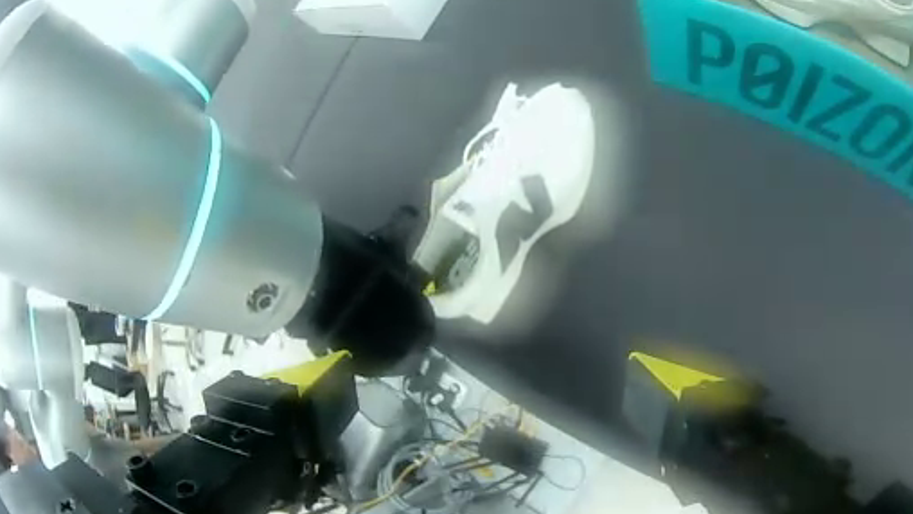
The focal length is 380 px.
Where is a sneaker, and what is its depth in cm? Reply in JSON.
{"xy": [520, 180], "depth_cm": 36.6}
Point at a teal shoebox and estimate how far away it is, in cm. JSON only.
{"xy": [716, 60], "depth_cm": 29.8}
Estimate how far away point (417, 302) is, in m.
0.235
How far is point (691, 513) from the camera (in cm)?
75.9
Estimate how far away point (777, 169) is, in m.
0.320
